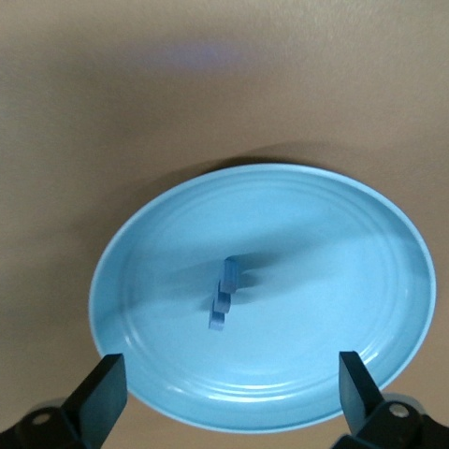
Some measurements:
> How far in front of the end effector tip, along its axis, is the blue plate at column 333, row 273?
2.3 inches
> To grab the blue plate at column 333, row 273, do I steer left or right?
right
